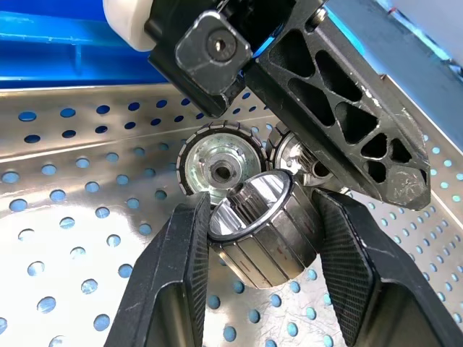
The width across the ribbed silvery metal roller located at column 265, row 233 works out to 3 centimeters.
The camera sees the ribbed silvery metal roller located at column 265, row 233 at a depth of 8 centimeters.
